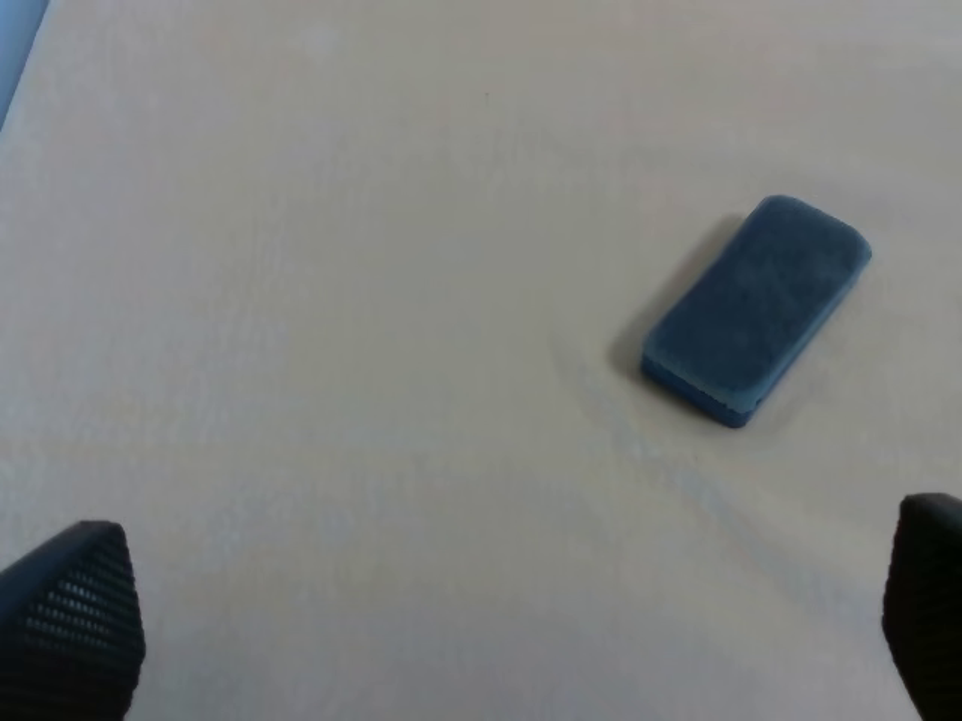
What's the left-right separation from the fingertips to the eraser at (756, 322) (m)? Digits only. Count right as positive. +0.115
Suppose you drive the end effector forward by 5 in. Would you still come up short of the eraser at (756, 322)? Yes.
